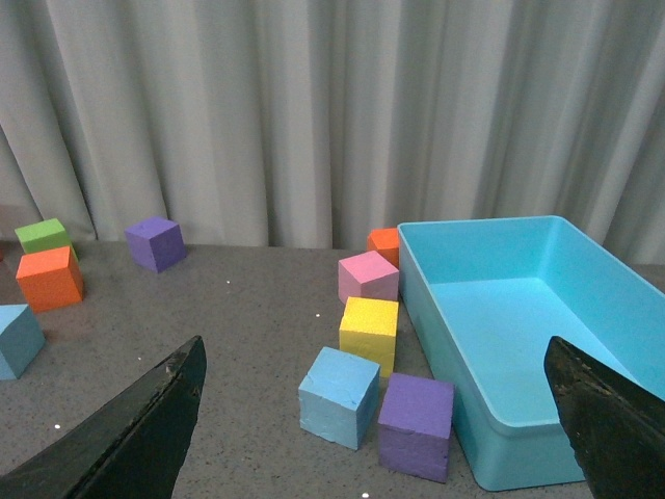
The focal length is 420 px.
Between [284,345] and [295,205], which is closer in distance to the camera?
[284,345]

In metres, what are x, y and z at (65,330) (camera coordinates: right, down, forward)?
(-0.346, 0.098, 0.531)

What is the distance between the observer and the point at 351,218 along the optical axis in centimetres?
73.2

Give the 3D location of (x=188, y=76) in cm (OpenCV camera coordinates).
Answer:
(-20.6, -25.4, 58.6)

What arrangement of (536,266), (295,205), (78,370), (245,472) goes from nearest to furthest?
(245,472)
(78,370)
(536,266)
(295,205)

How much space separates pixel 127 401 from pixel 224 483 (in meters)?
0.34

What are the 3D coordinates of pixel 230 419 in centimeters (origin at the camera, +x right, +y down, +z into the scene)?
(-10.3, 16.6, 41.4)

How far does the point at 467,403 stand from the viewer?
353 mm

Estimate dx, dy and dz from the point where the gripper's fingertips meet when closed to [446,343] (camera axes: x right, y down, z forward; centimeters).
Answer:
(10.0, 6.3, 29.5)

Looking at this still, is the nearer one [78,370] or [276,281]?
[78,370]

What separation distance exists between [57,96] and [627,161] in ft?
2.82

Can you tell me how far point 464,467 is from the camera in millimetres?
366

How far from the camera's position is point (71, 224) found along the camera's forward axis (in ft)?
2.33

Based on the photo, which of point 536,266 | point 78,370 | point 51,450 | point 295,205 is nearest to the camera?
point 51,450

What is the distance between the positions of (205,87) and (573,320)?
1.942 ft

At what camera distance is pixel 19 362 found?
46.4cm

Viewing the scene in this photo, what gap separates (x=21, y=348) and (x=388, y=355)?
41.6 cm

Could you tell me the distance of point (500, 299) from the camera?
577mm

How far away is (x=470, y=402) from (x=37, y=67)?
71.8 centimetres

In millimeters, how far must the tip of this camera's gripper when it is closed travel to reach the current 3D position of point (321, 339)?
421

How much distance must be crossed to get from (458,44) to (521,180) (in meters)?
0.24

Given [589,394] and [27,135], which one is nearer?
[589,394]

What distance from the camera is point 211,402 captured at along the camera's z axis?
431 millimetres

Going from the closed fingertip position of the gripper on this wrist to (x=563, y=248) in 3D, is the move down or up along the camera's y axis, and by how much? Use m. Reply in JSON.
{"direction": "up", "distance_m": 0.030}

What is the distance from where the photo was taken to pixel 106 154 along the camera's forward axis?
0.63 m

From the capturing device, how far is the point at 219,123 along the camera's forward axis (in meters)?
0.61

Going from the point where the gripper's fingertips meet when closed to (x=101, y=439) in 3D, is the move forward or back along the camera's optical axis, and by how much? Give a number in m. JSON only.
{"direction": "back", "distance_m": 0.034}
